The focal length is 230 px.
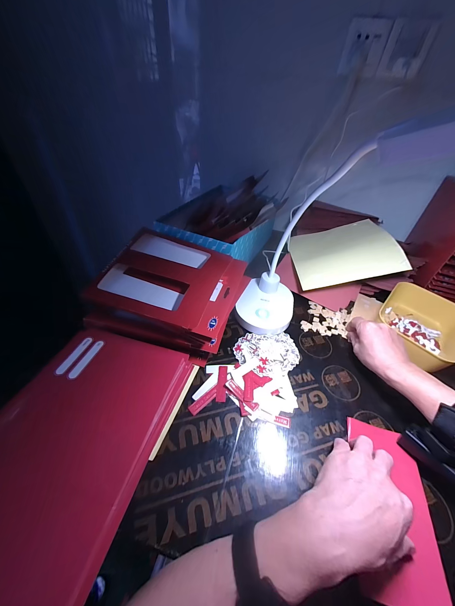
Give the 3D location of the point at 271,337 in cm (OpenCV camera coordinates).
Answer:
(8.3, 6.6, 43.4)

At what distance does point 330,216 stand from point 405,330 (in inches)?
14.12

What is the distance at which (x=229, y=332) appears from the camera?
1.486ft

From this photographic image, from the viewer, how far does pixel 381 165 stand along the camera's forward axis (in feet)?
2.22

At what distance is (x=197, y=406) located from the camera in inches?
13.44

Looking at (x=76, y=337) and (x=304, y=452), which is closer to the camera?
(x=304, y=452)

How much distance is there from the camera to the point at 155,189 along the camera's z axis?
41.59 inches

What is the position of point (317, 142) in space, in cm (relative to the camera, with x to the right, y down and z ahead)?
(24.3, -43.5, 61.7)

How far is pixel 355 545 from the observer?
7.46 inches

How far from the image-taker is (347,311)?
0.52 metres

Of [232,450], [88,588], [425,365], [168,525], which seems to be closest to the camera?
[88,588]

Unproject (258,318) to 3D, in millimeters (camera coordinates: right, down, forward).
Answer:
(61, 30, 452)

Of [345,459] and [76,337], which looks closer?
[345,459]

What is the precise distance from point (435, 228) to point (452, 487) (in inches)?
23.77

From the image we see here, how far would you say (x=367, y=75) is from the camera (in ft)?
1.70

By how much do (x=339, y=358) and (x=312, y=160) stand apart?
553 millimetres

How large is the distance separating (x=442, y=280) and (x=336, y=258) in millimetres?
241

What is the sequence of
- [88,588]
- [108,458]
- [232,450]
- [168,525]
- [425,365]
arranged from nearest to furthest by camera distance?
1. [88,588]
2. [168,525]
3. [232,450]
4. [108,458]
5. [425,365]

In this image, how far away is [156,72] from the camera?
168.1 centimetres

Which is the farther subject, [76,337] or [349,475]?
[76,337]

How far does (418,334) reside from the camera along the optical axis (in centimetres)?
46.8

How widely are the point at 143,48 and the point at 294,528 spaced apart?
2.39 metres
